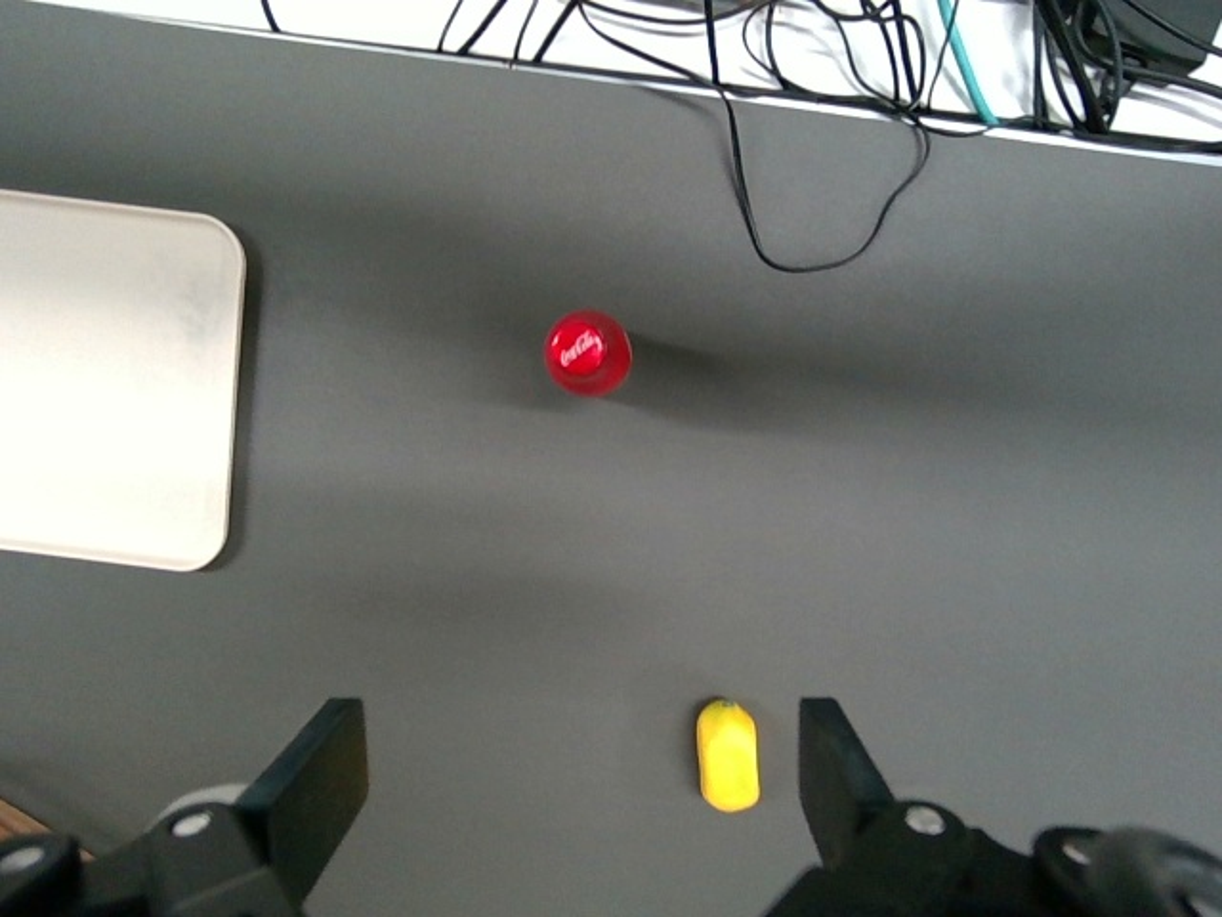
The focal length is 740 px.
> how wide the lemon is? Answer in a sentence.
The lemon measures 4.4 cm across.
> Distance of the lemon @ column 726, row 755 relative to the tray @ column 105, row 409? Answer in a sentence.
Measured point to point, the tray and the lemon are 53.0 cm apart.
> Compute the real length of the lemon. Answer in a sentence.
The estimate for the length of the lemon is 8.1 cm.
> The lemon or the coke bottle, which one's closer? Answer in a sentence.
In the depth comparison of the coke bottle and the lemon, the closer one is the coke bottle.
